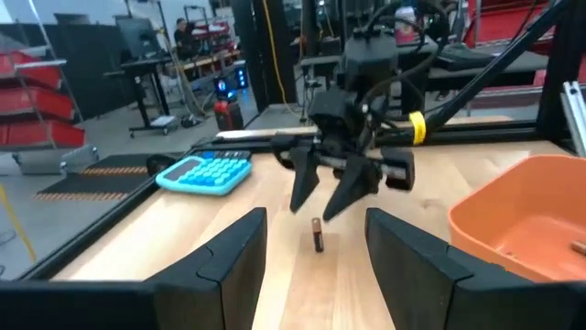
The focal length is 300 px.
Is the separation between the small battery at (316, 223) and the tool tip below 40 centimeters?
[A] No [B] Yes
B
